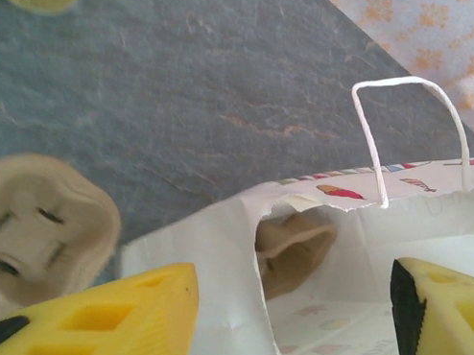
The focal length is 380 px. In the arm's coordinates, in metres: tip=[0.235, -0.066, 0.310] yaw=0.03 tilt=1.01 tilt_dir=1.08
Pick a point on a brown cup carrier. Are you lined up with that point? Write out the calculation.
Brown cup carrier: at (54, 224)
Going straight down, the gripper lands at: (78, 285)
Gap right in the image: about -0.030 m
Gap up in the image: about 0.046 m
Image right, in the arm's axes = (cos(yaw), sin(yaw)) = (cos(0.03), sin(0.03)) = (1.000, 0.030)
Image up, in the arm's axes = (-sin(yaw), cos(yaw)) = (-0.030, 1.000)
Move = gap right * image right + gap up * image up = -0.030 * (1.000, 0.030) + 0.046 * (-0.030, 1.000) = (-0.031, 0.045) m
Target = tip + move = (0.235, -0.066) + (-0.031, 0.045) = (0.204, -0.021) m
Length of the move = sqrt((-0.031)^2 + 0.045^2) = 0.055 m
Lined up (within 0.02 m)? 0.055 >= 0.02, so no
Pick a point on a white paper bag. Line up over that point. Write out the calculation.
White paper bag: at (412, 210)
Going straight down, the gripper lands at: (78, 285)
Gap right in the image: about 0.213 m
Gap up in the image: about 0.059 m
Image right, in the arm's axes = (cos(yaw), sin(yaw)) = (cos(0.03), sin(0.03)) = (1.000, 0.030)
Image up, in the arm's axes = (-sin(yaw), cos(yaw)) = (-0.030, 1.000)
Move = gap right * image right + gap up * image up = 0.213 * (1.000, 0.030) + 0.059 * (-0.030, 1.000) = (0.211, 0.065) m
Target = tip + move = (0.235, -0.066) + (0.211, 0.065) = (0.446, -0.001) m
Length of the move = sqrt(0.211^2 + 0.065^2) = 0.221 m
Lined up to begin with (within 0.02 m)? 0.221 >= 0.02, so no
